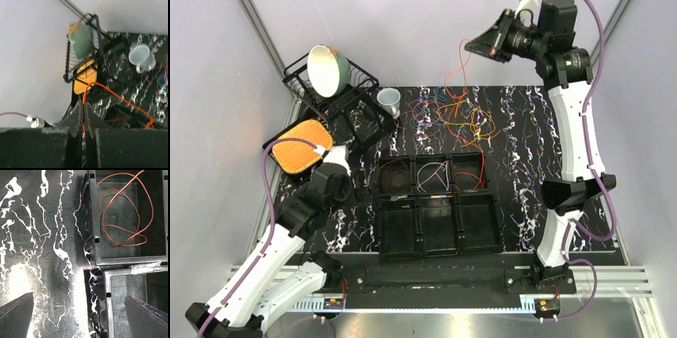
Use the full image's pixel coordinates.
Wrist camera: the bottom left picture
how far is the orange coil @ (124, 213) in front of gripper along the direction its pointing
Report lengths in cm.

21.5

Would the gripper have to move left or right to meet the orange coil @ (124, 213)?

right

